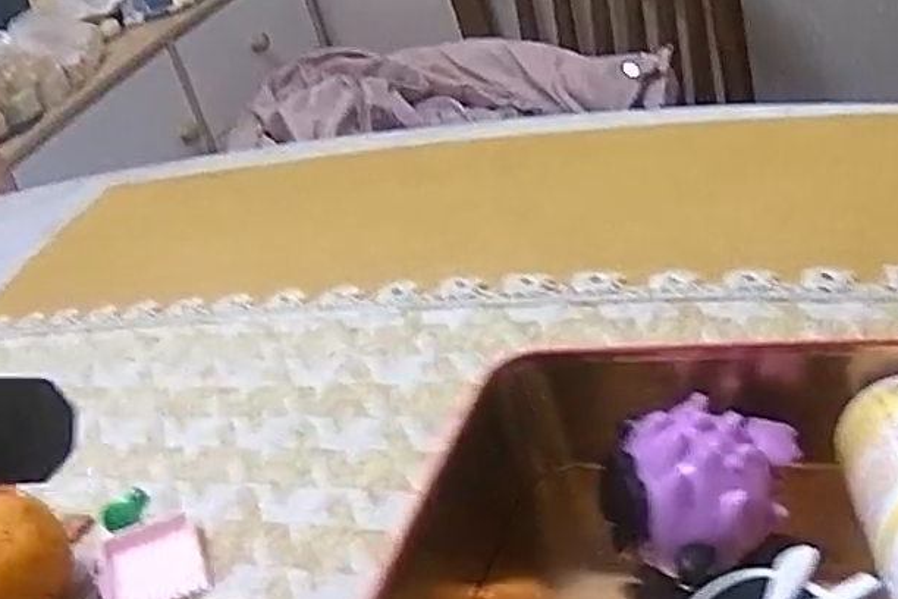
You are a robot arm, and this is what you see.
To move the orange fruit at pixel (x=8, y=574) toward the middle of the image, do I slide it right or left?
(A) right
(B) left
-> (A) right
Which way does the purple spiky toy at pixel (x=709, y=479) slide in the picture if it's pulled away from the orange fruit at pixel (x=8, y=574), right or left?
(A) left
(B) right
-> (B) right
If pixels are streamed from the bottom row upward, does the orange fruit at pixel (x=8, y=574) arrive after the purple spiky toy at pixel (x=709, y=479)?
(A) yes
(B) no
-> (B) no
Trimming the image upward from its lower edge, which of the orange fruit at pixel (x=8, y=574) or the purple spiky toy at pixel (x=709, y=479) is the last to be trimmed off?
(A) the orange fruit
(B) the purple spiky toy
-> (B) the purple spiky toy
